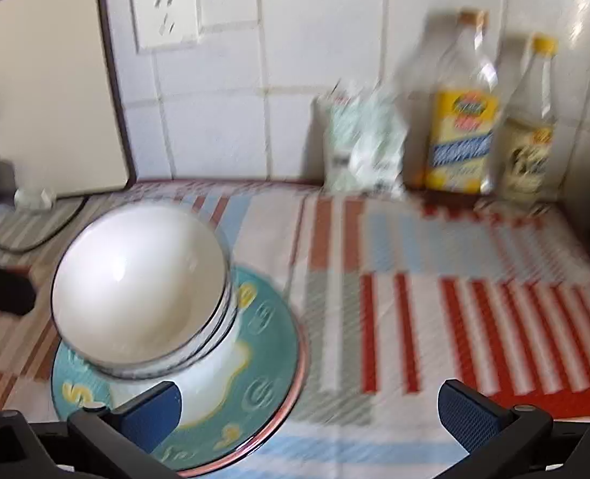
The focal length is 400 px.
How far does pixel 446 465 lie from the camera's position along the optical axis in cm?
22.8

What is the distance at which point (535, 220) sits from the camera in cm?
48.2

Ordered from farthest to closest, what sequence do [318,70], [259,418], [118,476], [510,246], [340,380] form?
[318,70] > [510,246] > [340,380] > [259,418] > [118,476]

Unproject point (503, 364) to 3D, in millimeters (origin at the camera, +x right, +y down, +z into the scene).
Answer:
(180, 103, 296)

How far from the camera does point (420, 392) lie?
281 millimetres

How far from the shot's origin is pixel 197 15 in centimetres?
44.0

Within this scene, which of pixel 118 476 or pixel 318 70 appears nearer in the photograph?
pixel 118 476

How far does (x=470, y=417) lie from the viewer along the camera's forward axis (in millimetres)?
97

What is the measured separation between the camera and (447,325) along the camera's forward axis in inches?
13.18

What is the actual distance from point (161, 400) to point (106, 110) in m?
0.49

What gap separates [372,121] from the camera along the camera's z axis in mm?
488

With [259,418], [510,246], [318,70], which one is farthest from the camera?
[318,70]

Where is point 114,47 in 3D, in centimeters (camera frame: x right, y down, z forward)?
(-24.6, -27.3, 46.4)

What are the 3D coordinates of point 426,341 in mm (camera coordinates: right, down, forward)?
(114, 86, 322)

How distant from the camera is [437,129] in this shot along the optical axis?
0.44 meters

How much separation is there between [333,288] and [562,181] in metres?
0.42

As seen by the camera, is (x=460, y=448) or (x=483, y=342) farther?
(x=483, y=342)

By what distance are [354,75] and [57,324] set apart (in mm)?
435

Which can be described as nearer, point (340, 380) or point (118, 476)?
point (118, 476)

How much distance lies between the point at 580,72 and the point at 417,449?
1.731 ft

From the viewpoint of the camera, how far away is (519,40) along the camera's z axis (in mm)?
413

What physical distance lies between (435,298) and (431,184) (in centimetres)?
17.8

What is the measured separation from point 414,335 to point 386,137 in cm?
26.9
